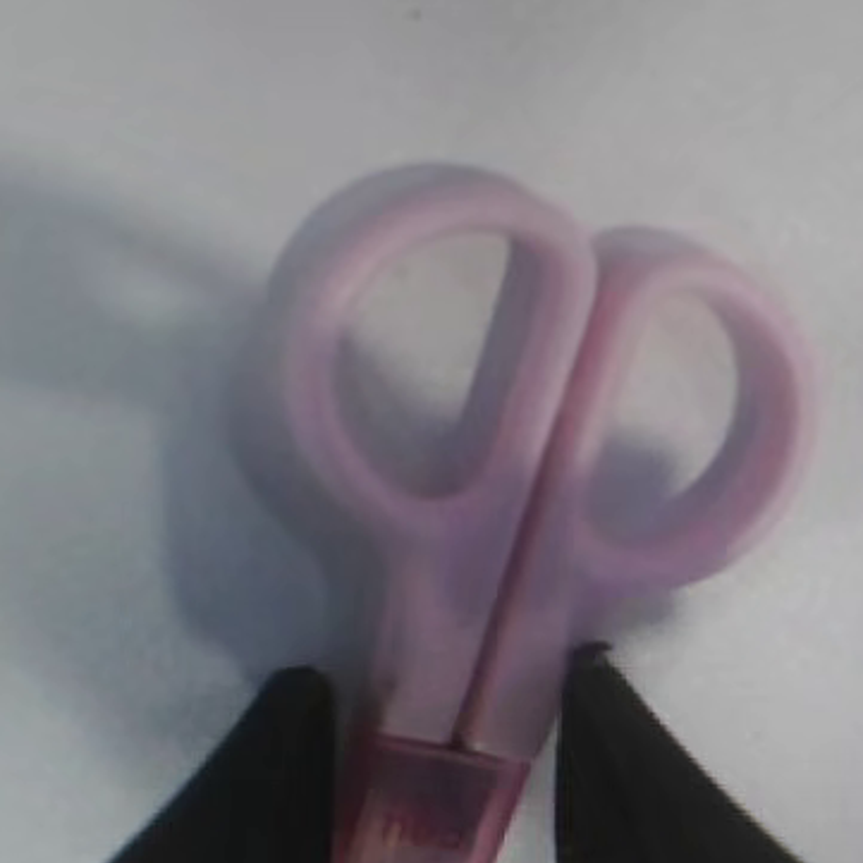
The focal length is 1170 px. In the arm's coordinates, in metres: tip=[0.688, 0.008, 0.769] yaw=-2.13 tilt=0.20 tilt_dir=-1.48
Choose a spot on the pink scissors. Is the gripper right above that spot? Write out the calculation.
Pink scissors: at (503, 567)
Spot straight below the gripper: (444, 754)
Error right in the picture ~ 0.007 m
Error up in the picture ~ 0.020 m
Picture right, in the arm's axes = (cos(yaw), sin(yaw)) = (cos(-2.13), sin(-2.13)) = (-0.531, -0.848)
Picture up, in the arm's axes = (-sin(yaw), cos(yaw)) = (0.848, -0.531)
Move = error right * picture right + error up * picture up = 0.007 * (-0.531, -0.848) + 0.020 * (0.848, -0.531) = (0.013, -0.017) m
New position = tip + move = (0.688, 0.008) + (0.013, -0.017) = (0.701, -0.009) m
Length of the move = sqrt(0.013**2 + (-0.017)**2) = 0.021 m
Lined up (within 0.02 m)? 0.021 >= 0.02, so no
